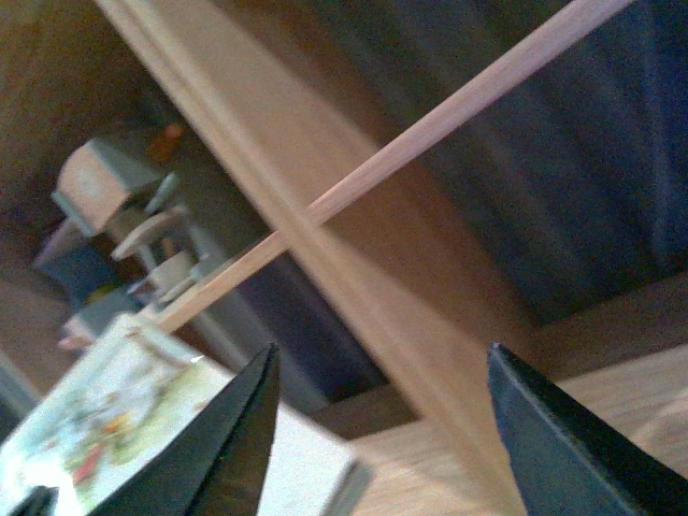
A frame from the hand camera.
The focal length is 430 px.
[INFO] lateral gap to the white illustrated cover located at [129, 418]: left 22 centimeters
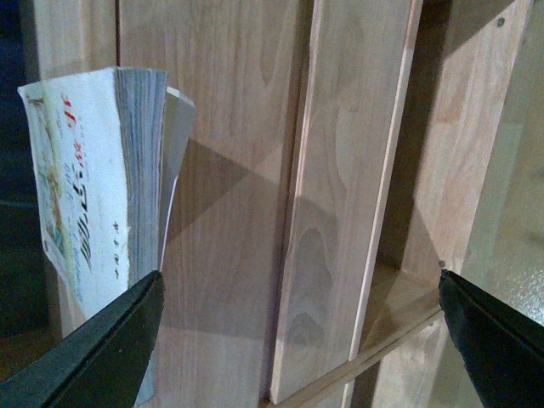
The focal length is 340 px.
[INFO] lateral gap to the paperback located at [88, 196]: left 10 centimeters
